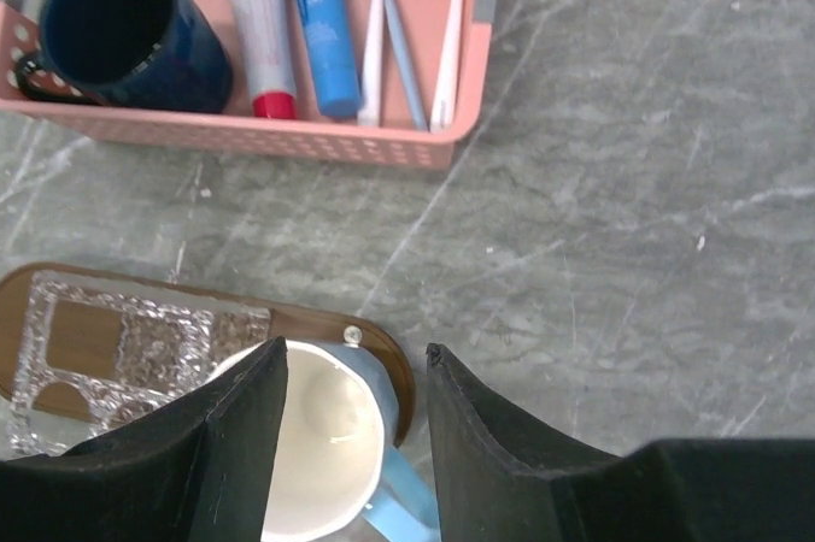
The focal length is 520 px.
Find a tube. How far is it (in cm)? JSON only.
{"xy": [263, 29], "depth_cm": 34.5}
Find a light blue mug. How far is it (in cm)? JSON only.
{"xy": [327, 466], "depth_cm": 26.9}
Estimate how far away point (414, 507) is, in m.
0.236
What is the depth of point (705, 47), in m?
0.330
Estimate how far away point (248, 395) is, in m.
0.104
